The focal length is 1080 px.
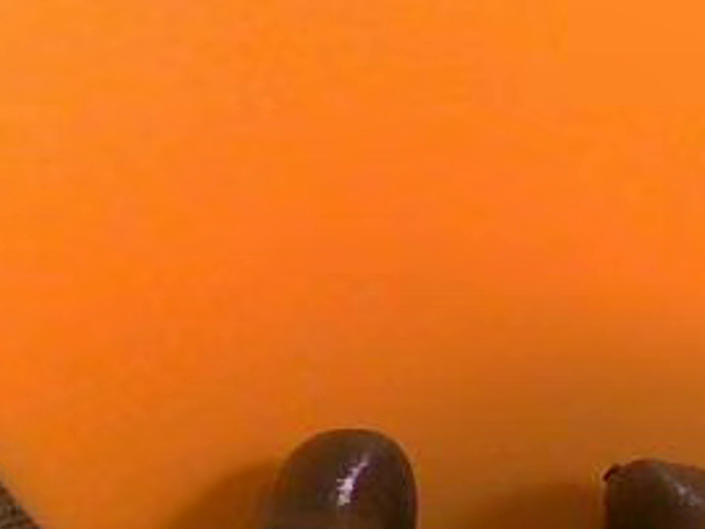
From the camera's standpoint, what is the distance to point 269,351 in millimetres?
119

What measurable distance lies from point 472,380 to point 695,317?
0.028 m

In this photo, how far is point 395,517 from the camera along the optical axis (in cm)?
8.4

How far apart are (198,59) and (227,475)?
6.6 cm

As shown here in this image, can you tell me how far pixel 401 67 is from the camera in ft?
0.487

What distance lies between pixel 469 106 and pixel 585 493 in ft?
0.194

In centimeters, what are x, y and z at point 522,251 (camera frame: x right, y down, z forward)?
(2.0, -0.1, 12.7)

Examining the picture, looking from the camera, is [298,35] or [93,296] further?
[298,35]

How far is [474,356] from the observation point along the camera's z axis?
0.117m

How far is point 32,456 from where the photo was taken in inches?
4.61

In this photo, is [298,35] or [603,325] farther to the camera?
[298,35]

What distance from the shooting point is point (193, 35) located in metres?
0.154

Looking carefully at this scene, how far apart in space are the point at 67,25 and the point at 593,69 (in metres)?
0.074

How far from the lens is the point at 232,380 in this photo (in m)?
0.117

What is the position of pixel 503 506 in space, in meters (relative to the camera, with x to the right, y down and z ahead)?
(0.015, 0.024, 0.103)

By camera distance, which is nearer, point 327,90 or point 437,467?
point 437,467

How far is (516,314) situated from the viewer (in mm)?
121

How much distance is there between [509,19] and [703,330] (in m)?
0.057

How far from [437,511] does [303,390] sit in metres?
0.021

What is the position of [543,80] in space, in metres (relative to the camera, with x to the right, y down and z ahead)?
(0.026, -0.024, 0.145)

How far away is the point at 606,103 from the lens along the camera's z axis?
0.142m
